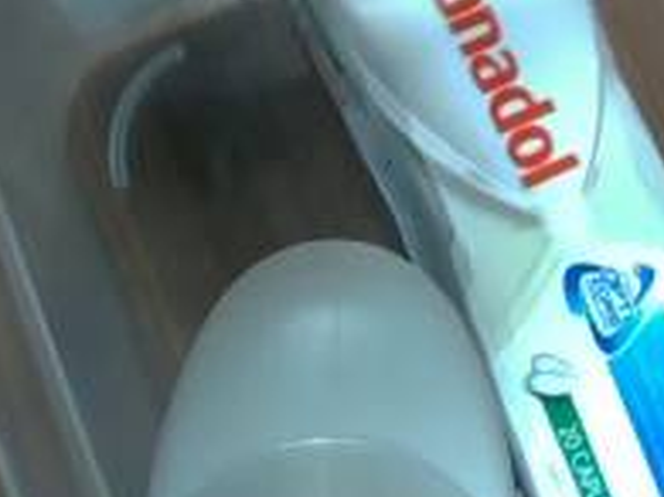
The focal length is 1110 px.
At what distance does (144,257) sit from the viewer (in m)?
0.232

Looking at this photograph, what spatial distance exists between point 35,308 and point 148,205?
31 mm

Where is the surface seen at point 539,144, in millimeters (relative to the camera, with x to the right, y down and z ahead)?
(37, -19, 197)

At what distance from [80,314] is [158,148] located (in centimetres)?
3.8

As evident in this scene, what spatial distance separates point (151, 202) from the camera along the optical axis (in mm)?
232

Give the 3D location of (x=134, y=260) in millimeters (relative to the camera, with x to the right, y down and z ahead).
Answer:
(-41, 2, 232)

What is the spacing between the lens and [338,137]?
23.3 centimetres

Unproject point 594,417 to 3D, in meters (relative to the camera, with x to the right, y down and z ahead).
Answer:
(0.047, 0.030, 0.199)

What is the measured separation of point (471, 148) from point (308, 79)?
1.98 inches

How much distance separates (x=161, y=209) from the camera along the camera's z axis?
23.2 centimetres

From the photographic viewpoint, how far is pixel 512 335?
0.198 metres

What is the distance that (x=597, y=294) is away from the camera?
199 millimetres

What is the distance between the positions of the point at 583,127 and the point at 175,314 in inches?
3.63

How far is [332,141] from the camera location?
0.765 feet

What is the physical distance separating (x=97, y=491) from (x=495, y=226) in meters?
0.100

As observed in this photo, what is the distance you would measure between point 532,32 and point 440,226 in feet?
0.128

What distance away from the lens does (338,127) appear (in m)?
0.233

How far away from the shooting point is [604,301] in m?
0.199
